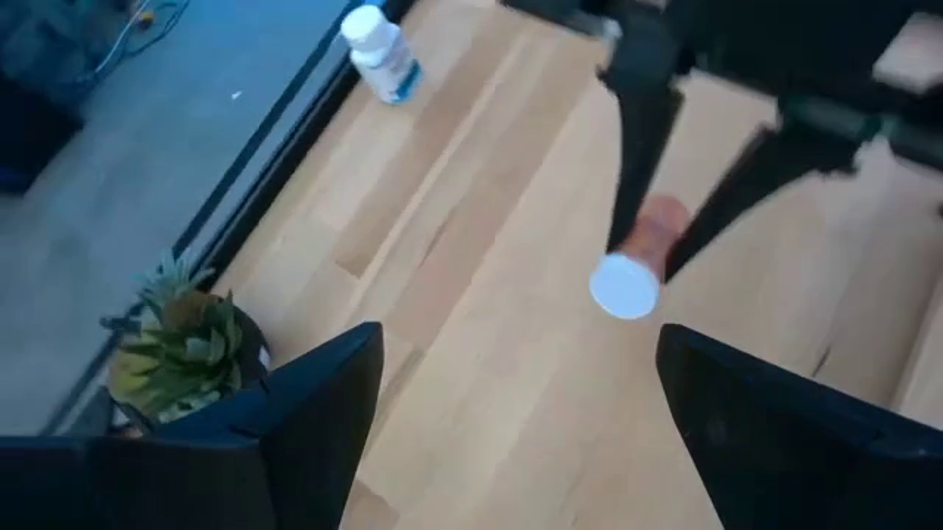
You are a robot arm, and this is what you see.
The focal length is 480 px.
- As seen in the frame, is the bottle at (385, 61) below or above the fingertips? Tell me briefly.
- The bottle at (385, 61) appears above the fingertips in the frame.
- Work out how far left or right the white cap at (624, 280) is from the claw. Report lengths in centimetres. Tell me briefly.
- From here, 5cm to the right.
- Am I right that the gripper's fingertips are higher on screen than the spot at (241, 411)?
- Yes.
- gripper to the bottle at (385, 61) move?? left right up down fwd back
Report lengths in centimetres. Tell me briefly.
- Shift 10cm to the left, 9cm up and 39cm forward.
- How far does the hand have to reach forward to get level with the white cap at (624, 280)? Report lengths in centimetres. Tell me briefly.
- Still 8cm.
